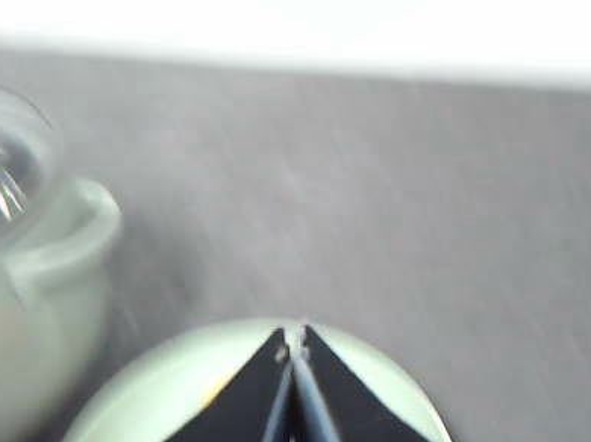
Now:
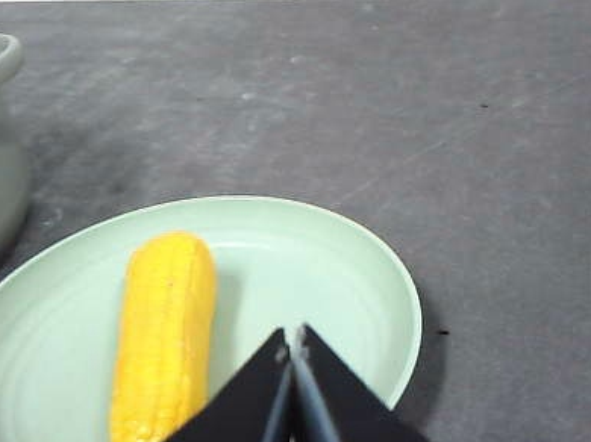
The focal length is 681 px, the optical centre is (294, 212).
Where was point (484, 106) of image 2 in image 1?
[519, 212]
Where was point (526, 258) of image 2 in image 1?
[557, 400]
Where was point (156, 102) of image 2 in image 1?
[212, 185]
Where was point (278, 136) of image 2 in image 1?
[327, 236]
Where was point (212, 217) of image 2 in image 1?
hidden
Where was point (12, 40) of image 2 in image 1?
[111, 205]
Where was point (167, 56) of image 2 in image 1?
[218, 127]
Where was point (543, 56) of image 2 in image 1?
[576, 152]
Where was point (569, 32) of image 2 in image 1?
out of view
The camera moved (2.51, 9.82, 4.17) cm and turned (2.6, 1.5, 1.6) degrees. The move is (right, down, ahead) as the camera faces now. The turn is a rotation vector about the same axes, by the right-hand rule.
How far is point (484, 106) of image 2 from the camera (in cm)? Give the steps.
In image 1: (519, 212)
Lens distortion: small
With the camera's turn undone = (519, 212) rotated by (-2.6, -1.5, -1.6) degrees = (500, 237)
Shift in y = 237 - 106 = 131 px
Pixels from centre = 237 - 212 = 25 px
Depth = (focal length * move down - pixels from centre * move ahead) / shift = (681 * 9.82 - 25 * 4.17) / 131 = (6687.42 - 104.25) / 131 = 6583.17 / 131 = 50.3 cm
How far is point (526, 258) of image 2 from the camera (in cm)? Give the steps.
In image 1: (557, 400)
Lens distortion: small
With the camera's turn undone = (557, 400) rotated by (-2.6, -1.5, -1.6) degrees = (546, 424)
Shift in y = 424 - 258 = 166 px
Pixels from centre = 424 - 212 = 212 px
Depth = (focal length * move down - pixels from centre * move ahead) / shift = (681 * 9.82 - 212 * 4.17) / 166 = (6687.42 - 884.04) / 166 = 5803.38 / 166 = 35.0 cm
